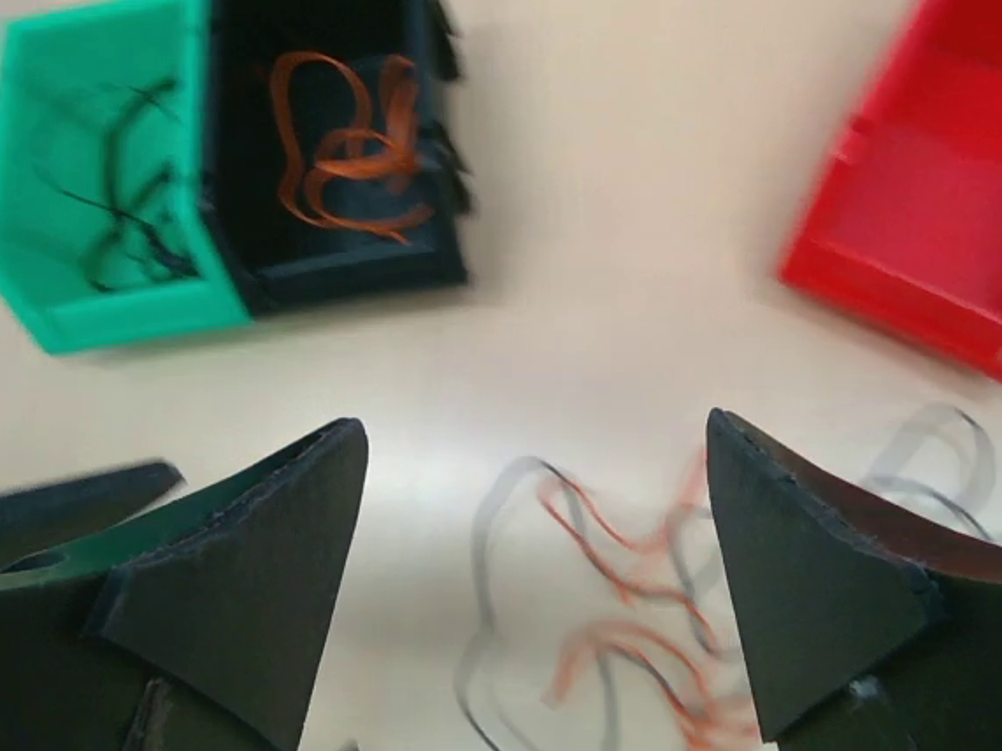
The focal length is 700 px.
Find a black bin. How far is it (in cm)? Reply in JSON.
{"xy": [357, 4], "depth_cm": 38.0}
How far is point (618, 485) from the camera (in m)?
0.336
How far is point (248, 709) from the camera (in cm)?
9.4
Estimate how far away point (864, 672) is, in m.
0.074
